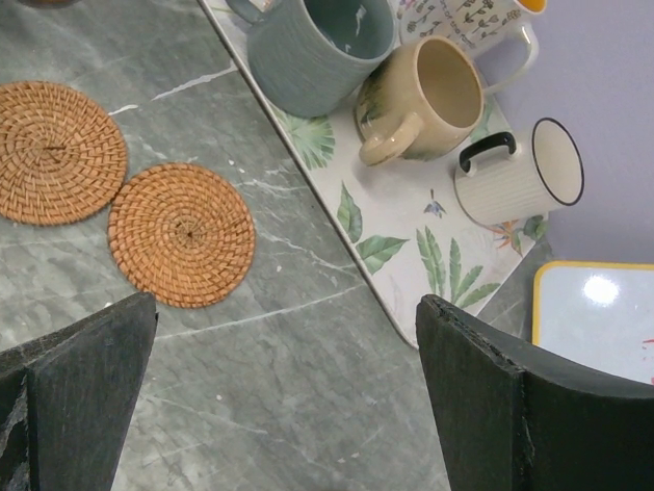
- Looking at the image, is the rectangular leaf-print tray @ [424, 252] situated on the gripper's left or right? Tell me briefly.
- Right.
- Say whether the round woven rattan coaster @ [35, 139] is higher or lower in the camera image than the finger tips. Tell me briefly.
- The round woven rattan coaster @ [35, 139] is higher in the camera image.
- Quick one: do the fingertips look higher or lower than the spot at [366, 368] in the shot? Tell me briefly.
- In the shot, the fingertips appear higher than the spot at [366, 368].
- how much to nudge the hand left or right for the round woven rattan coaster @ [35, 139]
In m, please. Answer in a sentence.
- It comes to 0.165 m left.
